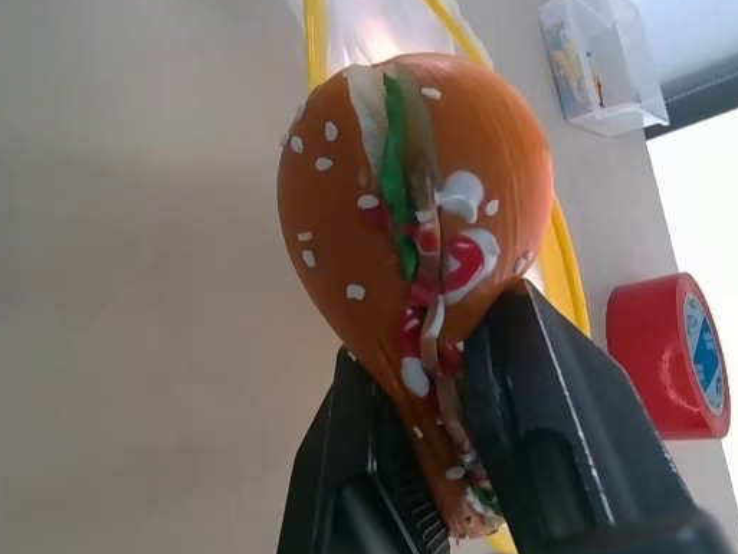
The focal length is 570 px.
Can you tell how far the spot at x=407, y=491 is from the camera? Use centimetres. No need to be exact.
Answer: 7
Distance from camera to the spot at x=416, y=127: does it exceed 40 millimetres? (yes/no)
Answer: Yes
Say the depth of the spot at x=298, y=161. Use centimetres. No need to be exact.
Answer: 7
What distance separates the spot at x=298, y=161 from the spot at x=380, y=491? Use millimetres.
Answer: 39
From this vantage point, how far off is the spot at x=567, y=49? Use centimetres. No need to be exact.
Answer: 41
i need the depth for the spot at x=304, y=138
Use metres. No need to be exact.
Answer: 0.07
